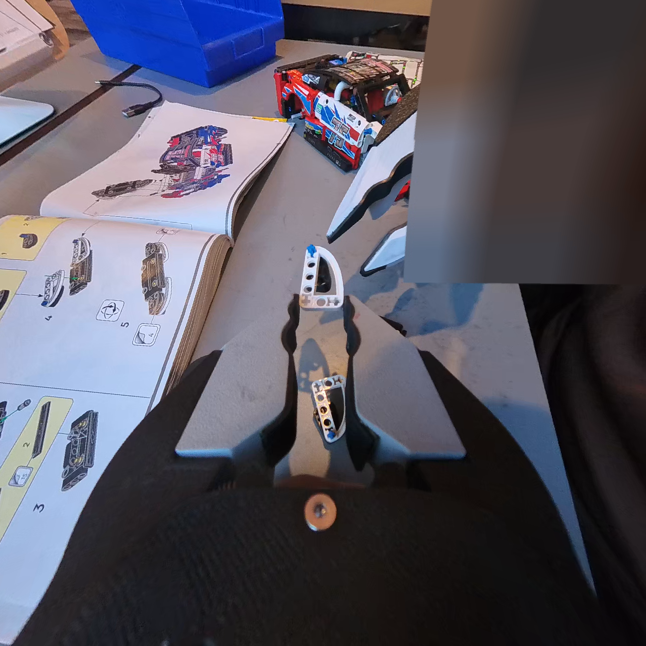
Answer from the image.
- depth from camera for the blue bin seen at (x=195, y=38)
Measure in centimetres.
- 38.4 centimetres
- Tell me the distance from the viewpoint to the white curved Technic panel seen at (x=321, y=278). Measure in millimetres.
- 155 millimetres
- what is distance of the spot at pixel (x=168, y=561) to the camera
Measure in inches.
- 1.7 inches
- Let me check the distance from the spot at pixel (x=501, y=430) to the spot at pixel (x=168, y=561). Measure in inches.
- 3.0 inches
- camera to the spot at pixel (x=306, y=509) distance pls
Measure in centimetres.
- 5.1 centimetres
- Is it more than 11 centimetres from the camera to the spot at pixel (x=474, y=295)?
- Yes
